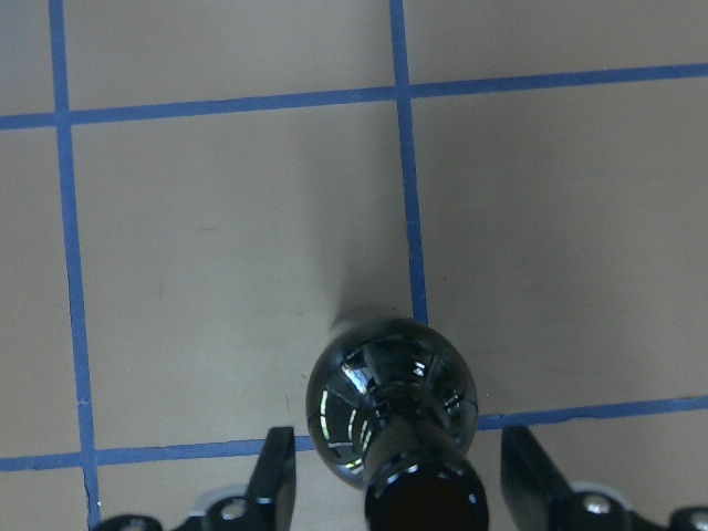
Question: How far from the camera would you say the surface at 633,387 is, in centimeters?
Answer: Its depth is about 36.8 centimeters.

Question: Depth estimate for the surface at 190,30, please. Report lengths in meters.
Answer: Estimated at 0.360 meters.

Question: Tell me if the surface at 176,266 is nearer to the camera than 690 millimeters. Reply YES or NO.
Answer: YES

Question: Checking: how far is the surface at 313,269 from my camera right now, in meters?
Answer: About 0.362 meters.

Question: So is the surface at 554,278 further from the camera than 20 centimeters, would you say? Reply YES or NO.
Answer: YES

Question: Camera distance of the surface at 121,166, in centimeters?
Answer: Roughly 35.9 centimeters.

